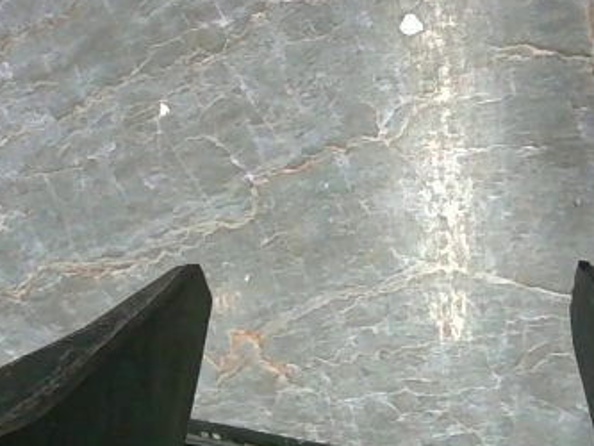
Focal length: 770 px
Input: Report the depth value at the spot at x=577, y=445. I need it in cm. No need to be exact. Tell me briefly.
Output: The spot at x=577, y=445 is at a depth of 24 centimetres.
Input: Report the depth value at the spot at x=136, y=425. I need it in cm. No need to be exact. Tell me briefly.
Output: The spot at x=136, y=425 is at a depth of 11 centimetres.
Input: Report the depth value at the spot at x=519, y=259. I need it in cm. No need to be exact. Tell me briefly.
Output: The spot at x=519, y=259 is at a depth of 23 centimetres.
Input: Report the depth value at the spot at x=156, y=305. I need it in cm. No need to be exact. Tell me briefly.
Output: The spot at x=156, y=305 is at a depth of 13 centimetres.
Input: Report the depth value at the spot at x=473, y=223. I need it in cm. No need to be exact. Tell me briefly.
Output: The spot at x=473, y=223 is at a depth of 23 centimetres.
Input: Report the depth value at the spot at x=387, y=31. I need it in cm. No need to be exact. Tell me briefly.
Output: The spot at x=387, y=31 is at a depth of 23 centimetres.
